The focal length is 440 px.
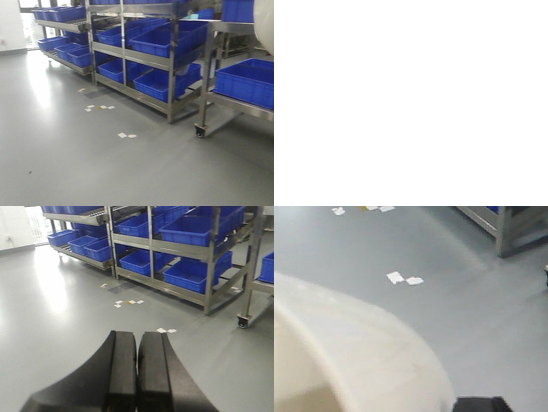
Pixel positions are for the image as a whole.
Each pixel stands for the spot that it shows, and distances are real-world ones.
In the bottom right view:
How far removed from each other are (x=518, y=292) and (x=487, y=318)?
6.94 inches

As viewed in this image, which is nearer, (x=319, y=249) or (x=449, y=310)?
(x=449, y=310)

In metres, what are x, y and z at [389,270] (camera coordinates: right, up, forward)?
(-0.085, 0.153, 1.720)

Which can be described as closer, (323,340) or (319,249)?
(323,340)

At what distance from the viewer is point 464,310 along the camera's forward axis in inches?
60.35

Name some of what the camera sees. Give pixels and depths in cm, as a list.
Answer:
- white bin (282, 406): 17.6 cm

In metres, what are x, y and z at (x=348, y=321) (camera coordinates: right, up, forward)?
(-0.017, -0.003, 0.120)

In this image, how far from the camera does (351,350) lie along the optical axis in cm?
10.5

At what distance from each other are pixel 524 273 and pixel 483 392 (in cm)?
56.7

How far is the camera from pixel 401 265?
1732mm

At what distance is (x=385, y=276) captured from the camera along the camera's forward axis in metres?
1.696

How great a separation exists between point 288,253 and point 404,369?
1.813m

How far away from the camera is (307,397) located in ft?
0.577

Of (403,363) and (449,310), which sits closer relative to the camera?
(403,363)

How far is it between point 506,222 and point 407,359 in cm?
161.5

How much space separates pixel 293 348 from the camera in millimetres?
174

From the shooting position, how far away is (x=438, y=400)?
0.123m

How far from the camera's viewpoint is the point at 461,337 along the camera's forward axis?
1442 millimetres
